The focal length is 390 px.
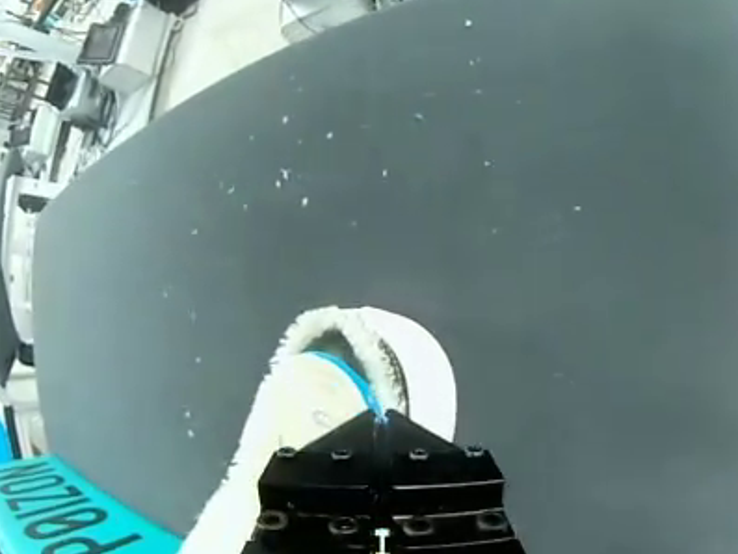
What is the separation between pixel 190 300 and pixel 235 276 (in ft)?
0.158

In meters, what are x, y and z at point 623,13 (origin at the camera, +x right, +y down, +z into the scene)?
(0.135, -0.142, 0.142)

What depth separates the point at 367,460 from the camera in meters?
0.083

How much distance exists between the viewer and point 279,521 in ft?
0.232

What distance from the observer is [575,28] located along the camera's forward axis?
155 millimetres

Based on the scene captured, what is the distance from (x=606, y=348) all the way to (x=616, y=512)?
0.273 feet

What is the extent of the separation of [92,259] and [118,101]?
189.2 cm

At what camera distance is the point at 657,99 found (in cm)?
13.7

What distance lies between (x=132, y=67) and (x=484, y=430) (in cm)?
193.8

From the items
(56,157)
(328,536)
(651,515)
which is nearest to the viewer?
(328,536)

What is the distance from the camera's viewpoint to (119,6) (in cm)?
133.1

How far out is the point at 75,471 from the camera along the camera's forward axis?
0.368 m

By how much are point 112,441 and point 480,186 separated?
402 mm

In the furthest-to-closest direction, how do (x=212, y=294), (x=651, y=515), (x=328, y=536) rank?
(x=212, y=294)
(x=651, y=515)
(x=328, y=536)

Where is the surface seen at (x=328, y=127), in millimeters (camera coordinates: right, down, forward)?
(-24, -86, 214)

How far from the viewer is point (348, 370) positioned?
0.451 feet

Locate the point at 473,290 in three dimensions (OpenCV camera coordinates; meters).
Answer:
(0.047, 0.006, 0.174)

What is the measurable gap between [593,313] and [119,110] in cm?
218.6

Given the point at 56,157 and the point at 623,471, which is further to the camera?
the point at 56,157

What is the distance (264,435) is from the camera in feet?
0.468

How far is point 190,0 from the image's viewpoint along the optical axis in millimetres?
1540

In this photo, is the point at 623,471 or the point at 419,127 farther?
the point at 419,127
